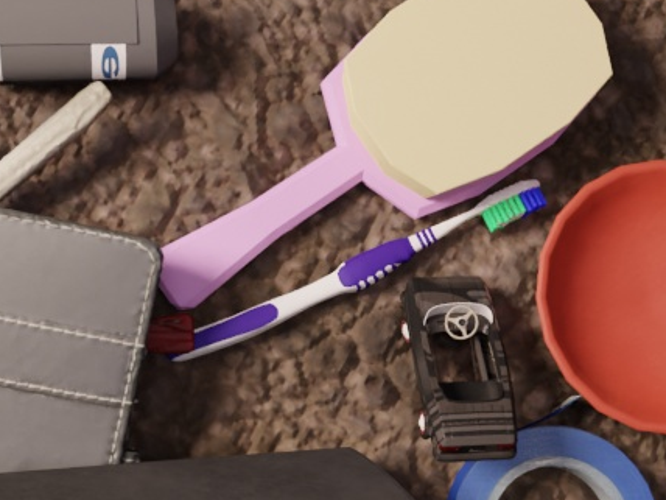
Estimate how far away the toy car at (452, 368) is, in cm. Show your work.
Edge pixels: (441, 277), (477, 460)
Actual size parallel to the image plane ~ 8.0 cm
Apparent size = sqrt((477 - 441)**2 + (460 - 277)**2) = 187 px
Focal length ~ 1430 px
Distance = focal length * actual size / apparent size = 1430 * 8.0 / 187 = 61.2 cm
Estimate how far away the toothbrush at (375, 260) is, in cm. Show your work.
Edge pixels: (150, 349), (545, 198)
Actual size parallel to the image plane ~ 18.8 cm
Apparent size = sqrt((545 - 150)**2 + (349 - 198)**2) = 423 px
Distance = focal length * actual size / apparent size = 1430 * 18.8 / 423 = 63.6 cm
